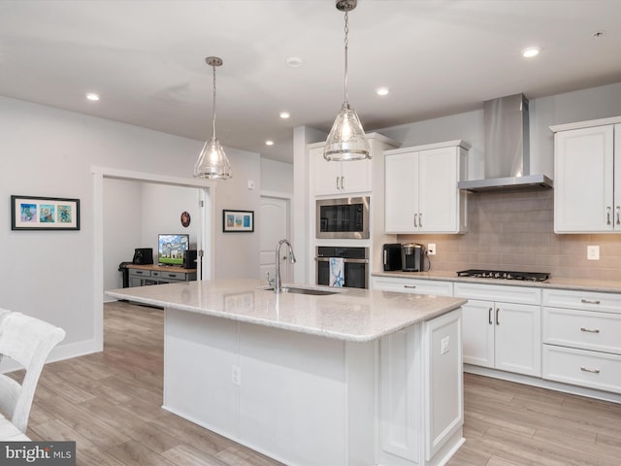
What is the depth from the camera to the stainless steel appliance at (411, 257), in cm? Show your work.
Edge pixels: (413, 242), (413, 272)
Physical size across the view ≈ 30.5 cm
Size in the image = 272 - 242 = 30 px
Focal length ≈ 410 px
Depth = focal length × physical size / size in the image = 410 × 30.5 / 30 = 416.8 cm
